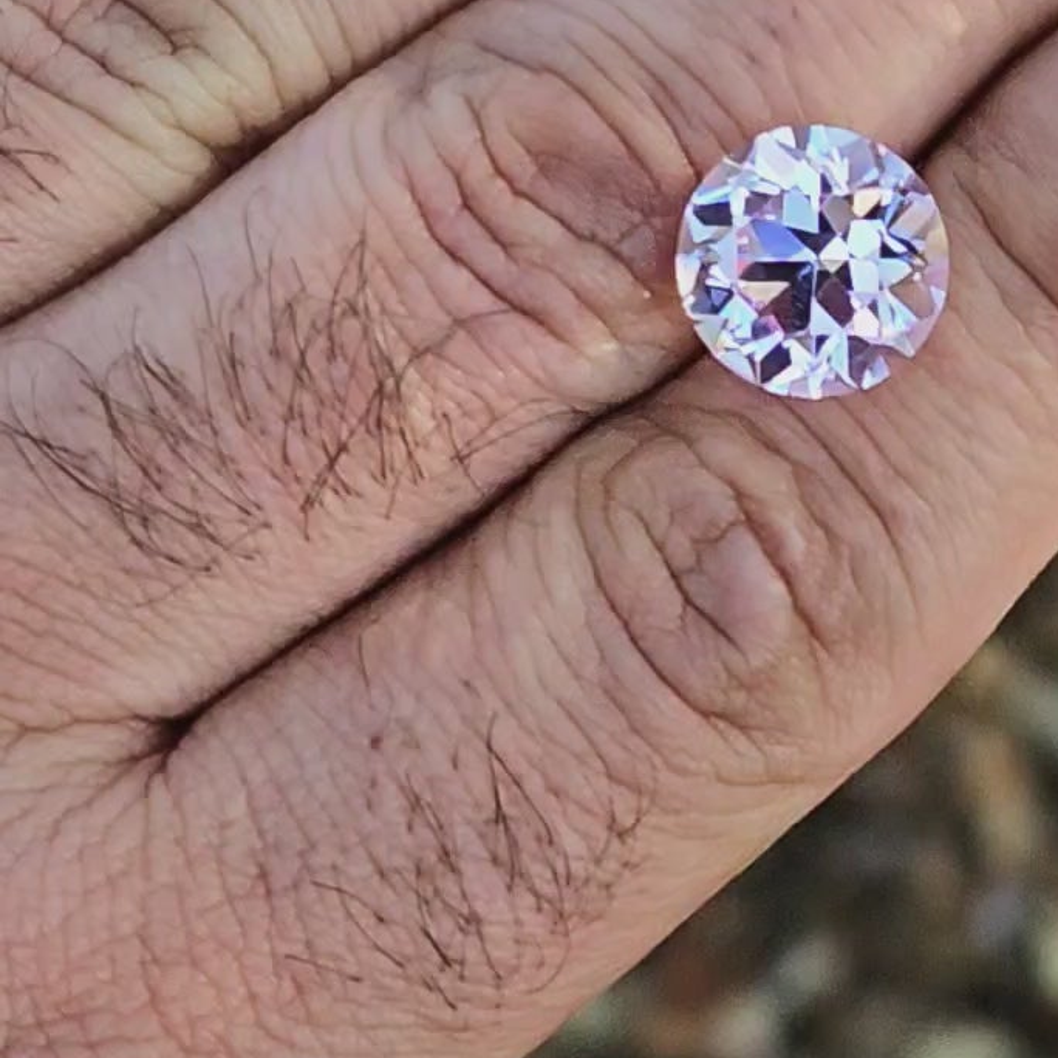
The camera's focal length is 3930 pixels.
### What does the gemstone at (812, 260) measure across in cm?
1.2 centimetres.

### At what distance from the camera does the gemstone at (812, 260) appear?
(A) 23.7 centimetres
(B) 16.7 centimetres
(B)

